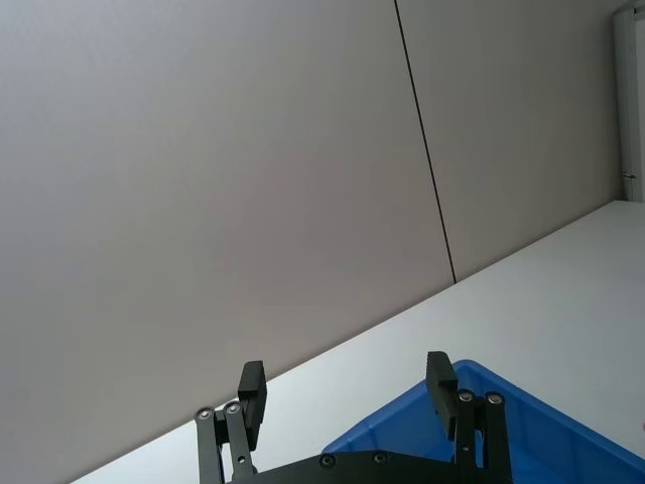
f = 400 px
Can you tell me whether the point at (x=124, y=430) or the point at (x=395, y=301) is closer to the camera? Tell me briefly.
The point at (x=124, y=430) is closer to the camera.

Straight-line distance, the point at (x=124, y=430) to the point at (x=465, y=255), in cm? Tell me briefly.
I'd say 57.7 centimeters.

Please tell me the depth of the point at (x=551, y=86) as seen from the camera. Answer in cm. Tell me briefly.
Depth: 68.1 centimeters.

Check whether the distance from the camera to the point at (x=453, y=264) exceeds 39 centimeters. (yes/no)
yes

